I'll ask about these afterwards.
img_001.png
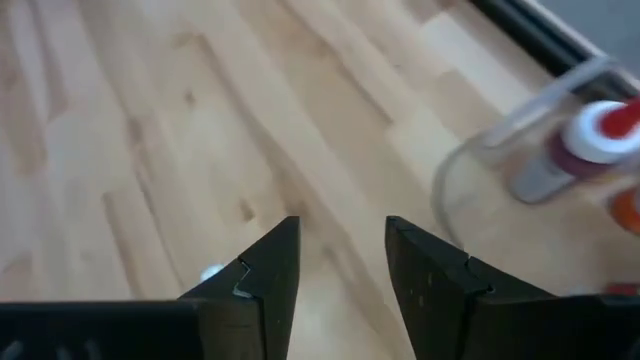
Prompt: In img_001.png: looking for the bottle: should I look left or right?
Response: right

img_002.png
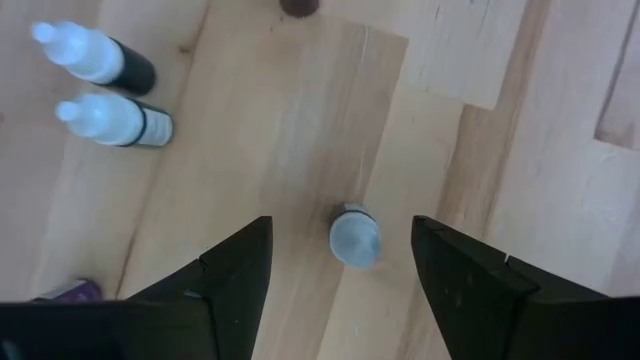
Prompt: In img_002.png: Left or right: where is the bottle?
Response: left

